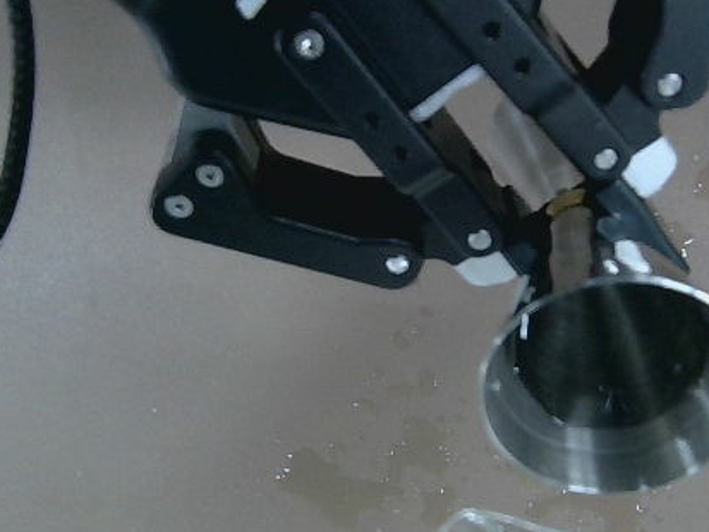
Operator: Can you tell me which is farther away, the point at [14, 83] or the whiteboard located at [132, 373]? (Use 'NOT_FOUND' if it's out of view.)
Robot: NOT_FOUND
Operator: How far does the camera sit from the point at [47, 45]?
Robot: About 36.1 cm.
